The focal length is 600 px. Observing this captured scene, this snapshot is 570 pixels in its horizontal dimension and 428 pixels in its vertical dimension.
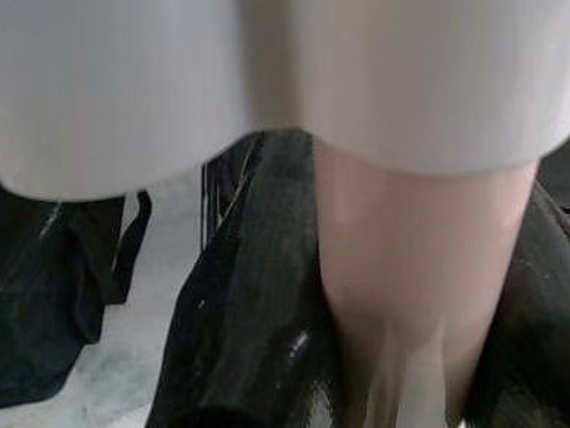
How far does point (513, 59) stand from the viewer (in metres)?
0.055

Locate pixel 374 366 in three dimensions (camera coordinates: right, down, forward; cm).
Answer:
(1.0, 1.6, 6.3)

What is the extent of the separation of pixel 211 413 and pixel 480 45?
48 millimetres

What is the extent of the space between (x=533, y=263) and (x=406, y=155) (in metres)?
0.018

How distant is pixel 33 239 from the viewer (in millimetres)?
635

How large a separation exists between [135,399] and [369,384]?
76.9 cm

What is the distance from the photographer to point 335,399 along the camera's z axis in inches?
2.63

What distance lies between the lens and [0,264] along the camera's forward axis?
61.1 cm

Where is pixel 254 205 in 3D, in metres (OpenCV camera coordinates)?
(-0.003, -0.001, 0.071)

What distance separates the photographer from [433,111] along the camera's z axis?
0.192 feet

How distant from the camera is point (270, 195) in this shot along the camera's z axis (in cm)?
7.1

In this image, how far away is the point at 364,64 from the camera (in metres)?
0.059

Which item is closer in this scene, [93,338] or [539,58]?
[539,58]

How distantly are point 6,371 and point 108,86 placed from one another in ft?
2.400

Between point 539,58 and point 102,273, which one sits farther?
point 102,273

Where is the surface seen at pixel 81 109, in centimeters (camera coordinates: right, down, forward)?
(-2.1, -1.1, 6.3)

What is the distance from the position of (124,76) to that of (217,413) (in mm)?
37

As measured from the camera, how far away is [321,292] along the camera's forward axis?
6.3 centimetres

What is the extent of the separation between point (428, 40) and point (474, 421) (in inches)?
1.78

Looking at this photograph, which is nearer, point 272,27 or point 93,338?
point 272,27

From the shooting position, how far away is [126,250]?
87.0 cm
